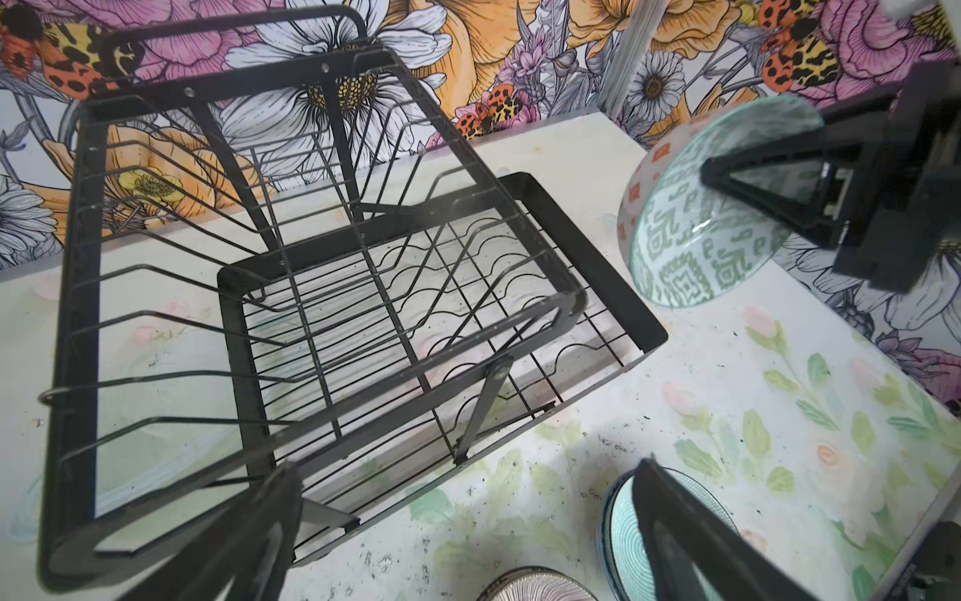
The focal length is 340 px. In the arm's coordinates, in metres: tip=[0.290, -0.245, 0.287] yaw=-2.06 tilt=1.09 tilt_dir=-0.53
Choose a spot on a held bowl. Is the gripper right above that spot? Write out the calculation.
Held bowl: pixel (691, 249)
Going straight down, the gripper lands at: (442, 532)
Error right in the picture: about 0.160 m
Error up in the picture: about 0.141 m
Picture right, in the arm's axes = (cos(yaw), sin(yaw)) = (cos(-2.06), sin(-2.06)) = (-0.470, -0.883)
Picture up, in the arm's axes = (-sin(yaw), cos(yaw)) = (0.883, -0.470)
Move = error right * picture right + error up * picture up = 0.160 * (-0.470, -0.883) + 0.141 * (0.883, -0.470) = (0.049, -0.208) m
New position = tip + move = (0.290, -0.245) + (0.049, -0.208) = (0.339, -0.453) m
Length of the move = sqrt(0.049^2 + (-0.208)^2) = 0.214 m
Lined up (within 0.02 m)? 0.214 >= 0.02, so no
